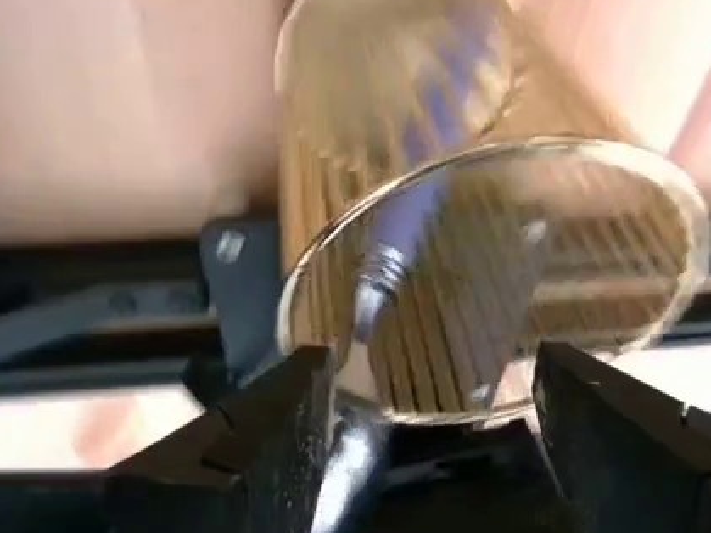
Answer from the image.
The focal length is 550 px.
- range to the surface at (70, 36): 0.157 metres
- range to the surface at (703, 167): 0.214 metres
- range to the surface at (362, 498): 0.138 metres
